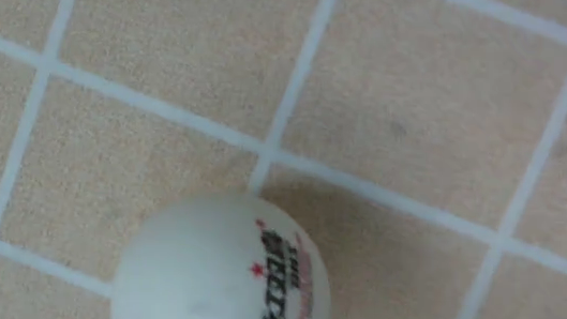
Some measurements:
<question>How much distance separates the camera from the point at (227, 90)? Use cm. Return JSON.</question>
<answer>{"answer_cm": 19.4}</answer>
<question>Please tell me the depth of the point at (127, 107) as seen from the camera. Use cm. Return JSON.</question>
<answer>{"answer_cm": 19.4}</answer>
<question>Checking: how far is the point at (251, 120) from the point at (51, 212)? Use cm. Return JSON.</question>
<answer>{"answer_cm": 4.5}</answer>
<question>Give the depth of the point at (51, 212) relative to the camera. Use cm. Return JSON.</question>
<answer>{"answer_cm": 19.6}</answer>
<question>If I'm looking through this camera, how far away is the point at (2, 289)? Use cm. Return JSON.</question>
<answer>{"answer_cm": 19.8}</answer>
